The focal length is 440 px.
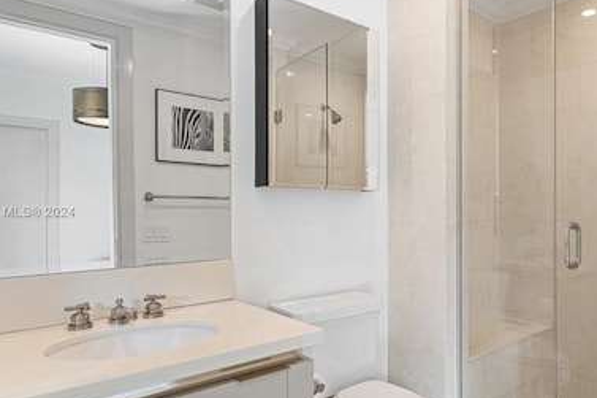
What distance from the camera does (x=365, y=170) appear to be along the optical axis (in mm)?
1901

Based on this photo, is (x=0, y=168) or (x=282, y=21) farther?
(x=282, y=21)

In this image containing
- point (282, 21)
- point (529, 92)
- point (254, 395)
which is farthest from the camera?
point (529, 92)

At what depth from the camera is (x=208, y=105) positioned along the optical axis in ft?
5.40

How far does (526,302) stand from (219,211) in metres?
1.52

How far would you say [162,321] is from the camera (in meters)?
1.38

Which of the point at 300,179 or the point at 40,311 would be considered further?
the point at 300,179

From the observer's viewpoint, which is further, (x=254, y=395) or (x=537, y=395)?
(x=537, y=395)

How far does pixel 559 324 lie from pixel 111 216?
1.95m

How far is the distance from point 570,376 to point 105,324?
6.44ft

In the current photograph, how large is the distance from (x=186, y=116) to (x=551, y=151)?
1.67 metres

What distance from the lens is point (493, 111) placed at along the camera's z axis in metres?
2.08

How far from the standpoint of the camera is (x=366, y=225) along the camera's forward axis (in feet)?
6.55

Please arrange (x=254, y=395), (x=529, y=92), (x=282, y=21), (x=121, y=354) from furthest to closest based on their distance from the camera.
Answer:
(x=529, y=92)
(x=282, y=21)
(x=121, y=354)
(x=254, y=395)

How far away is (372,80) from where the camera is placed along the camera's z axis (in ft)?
6.36

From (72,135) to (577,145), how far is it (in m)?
2.06

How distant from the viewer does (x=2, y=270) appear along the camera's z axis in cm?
133

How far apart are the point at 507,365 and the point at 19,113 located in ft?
6.88

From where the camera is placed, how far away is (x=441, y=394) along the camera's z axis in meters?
1.78

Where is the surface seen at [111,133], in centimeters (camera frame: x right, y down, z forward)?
(-55, -20, 149)

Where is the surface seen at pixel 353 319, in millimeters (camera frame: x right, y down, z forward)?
(234, 488, 1733)

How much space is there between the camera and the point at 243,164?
1.70 metres

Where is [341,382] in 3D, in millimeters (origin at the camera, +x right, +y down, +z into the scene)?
(179, 727, 1696)
